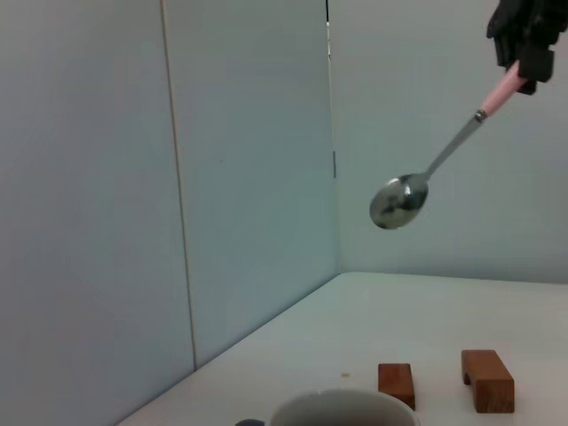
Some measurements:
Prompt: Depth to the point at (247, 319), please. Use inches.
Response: 25.0 inches

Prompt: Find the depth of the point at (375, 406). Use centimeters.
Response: 29.4 centimeters

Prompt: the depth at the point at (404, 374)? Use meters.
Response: 0.471 meters

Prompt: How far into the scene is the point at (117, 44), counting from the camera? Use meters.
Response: 0.453 meters

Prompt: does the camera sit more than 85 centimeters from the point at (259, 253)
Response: No

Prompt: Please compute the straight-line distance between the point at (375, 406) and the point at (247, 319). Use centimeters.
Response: 35.2 centimeters

